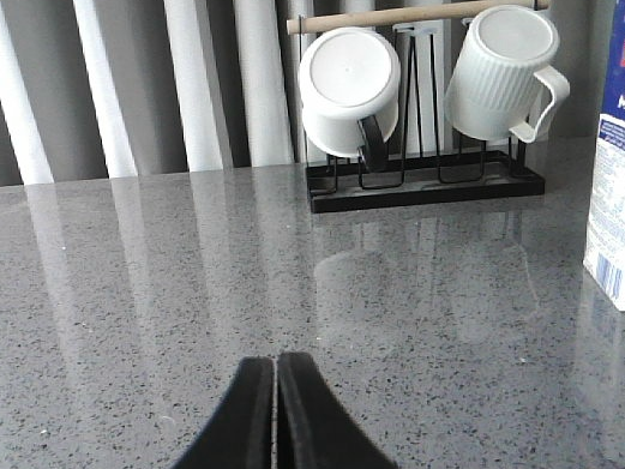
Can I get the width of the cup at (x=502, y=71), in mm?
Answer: 98
